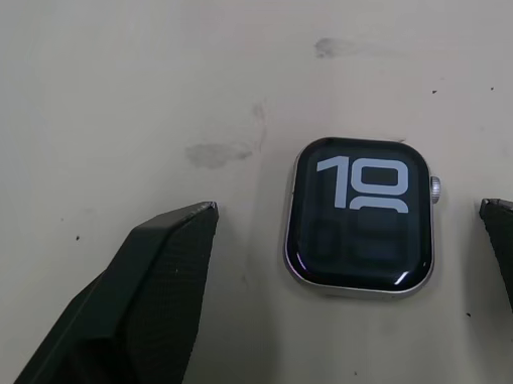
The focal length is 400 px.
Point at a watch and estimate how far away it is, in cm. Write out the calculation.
Location: (364, 194)
Edge pixels: (355, 297), (368, 140)
Span in pixels = sqrt((368 - 355)^2 + (297 - 140)^2) = 158 px
Actual span ≈ 4.0 cm
Depth = focal length * actual span / span in pixels = 400 * 4.0 / 158 = 10.1 cm
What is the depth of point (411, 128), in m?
0.11
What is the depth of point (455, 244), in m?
0.10
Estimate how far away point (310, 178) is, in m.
0.10
